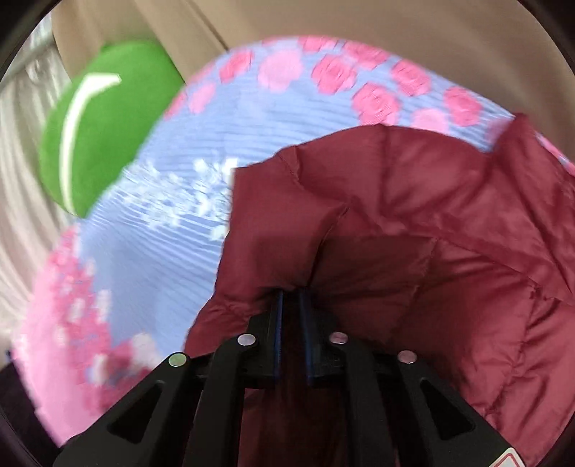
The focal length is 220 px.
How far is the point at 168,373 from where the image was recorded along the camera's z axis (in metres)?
0.05

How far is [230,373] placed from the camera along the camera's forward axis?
0.181ft

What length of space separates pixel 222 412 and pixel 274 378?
2.2cm

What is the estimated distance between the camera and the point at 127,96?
0.568 ft

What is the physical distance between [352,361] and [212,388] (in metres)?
0.04

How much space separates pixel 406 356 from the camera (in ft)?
0.20

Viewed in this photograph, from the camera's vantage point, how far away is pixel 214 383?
5.1 centimetres

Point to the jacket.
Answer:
(431,234)

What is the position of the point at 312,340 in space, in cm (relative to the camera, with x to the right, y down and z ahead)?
(0.7, 3.5, 7.3)

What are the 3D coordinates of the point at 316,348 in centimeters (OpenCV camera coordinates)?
(0.8, 3.7, 6.9)

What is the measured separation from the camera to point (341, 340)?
70 mm

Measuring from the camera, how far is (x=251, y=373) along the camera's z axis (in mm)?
60

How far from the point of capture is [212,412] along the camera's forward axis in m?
0.04
